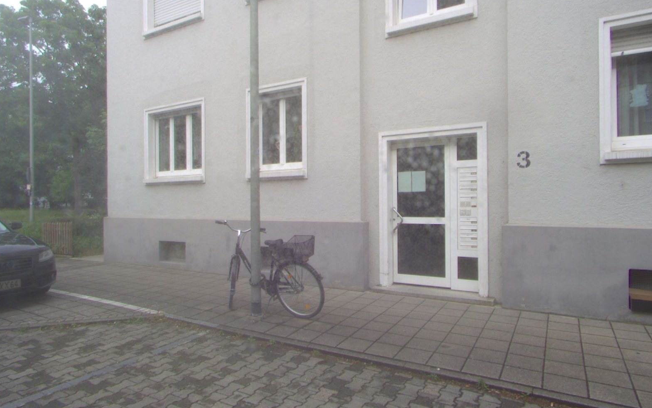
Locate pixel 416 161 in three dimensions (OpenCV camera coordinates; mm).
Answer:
(1379, -625, 6202)

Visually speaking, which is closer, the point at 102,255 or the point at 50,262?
the point at 50,262

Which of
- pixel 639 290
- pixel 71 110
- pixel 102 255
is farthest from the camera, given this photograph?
pixel 71 110

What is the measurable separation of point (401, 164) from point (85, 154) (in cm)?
3075

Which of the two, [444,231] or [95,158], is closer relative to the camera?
[444,231]

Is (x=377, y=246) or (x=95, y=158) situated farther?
(x=95, y=158)

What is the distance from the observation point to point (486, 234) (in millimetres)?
5500

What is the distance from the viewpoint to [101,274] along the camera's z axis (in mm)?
7694

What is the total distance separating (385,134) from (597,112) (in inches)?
104

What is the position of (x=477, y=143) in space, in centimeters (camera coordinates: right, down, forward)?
(205, -78, 555)

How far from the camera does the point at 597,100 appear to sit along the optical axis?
15.7 ft

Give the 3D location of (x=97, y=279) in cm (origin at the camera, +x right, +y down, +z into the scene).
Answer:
(-416, 132, 728)

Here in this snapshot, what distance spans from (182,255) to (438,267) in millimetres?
5320

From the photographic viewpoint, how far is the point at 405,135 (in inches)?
239

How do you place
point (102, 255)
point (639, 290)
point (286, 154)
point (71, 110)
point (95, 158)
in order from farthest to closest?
point (95, 158) > point (71, 110) > point (102, 255) > point (286, 154) > point (639, 290)

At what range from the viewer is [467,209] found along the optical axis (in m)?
5.85

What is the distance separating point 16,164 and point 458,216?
41467 millimetres

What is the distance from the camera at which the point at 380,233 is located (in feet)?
20.5

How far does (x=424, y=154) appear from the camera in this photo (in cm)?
610

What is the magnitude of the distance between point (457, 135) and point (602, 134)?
165 centimetres

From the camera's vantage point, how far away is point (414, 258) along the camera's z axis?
20.3ft

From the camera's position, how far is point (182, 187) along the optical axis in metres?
8.29

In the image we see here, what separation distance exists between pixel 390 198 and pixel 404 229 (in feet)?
1.66
